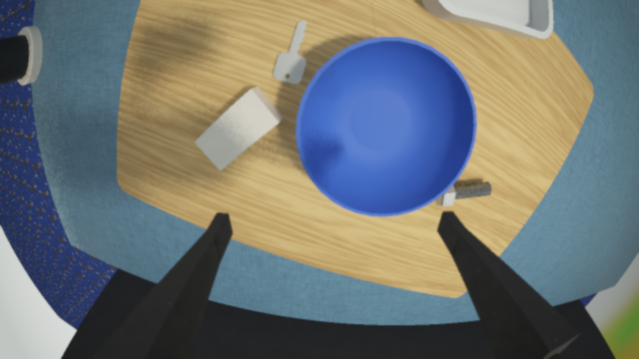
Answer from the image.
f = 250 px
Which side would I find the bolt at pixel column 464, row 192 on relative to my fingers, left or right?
Right.
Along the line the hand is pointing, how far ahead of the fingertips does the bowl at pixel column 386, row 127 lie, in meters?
0.119 m.
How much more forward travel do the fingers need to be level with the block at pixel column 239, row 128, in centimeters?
10.4 cm.
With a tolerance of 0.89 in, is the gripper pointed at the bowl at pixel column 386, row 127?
No.
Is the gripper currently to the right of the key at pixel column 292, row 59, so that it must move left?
Yes.
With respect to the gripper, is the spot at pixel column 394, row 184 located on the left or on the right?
Right.
